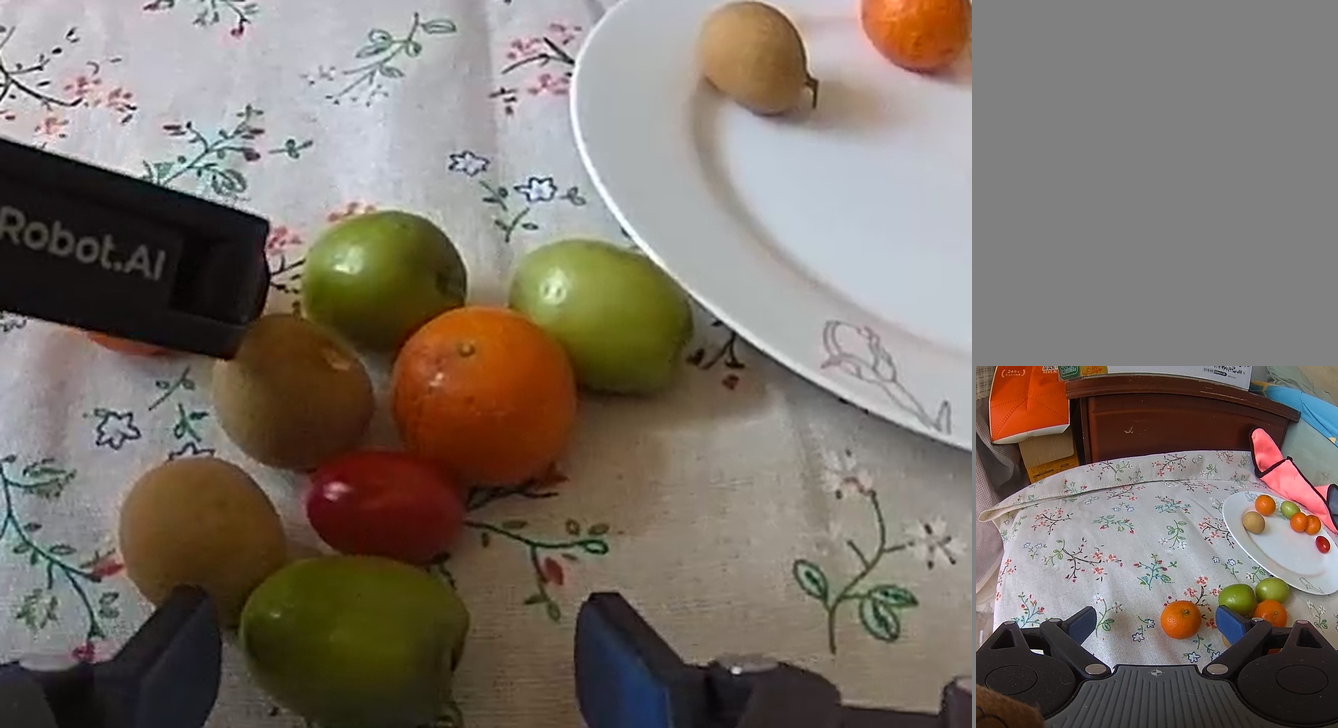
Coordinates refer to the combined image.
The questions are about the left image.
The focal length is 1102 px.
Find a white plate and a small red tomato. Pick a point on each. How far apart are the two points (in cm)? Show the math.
White plate: at (927, 310), depth ≈ 21.5 cm
Small red tomato: at (384, 505), depth ≈ 18.2 cm
Offset in the image plane ≈ 12.0 cm
Depth offset = 21.5 − 18.2 = 3.3 cm
Distance = √(offset in the image plane² + depth offset²) = √(12.0² + 3.3²) = 12.4 cm
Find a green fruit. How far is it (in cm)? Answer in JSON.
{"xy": [359, 641], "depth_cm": 15.8}
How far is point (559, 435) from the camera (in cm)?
19.0
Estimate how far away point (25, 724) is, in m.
0.08
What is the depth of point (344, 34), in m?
0.31
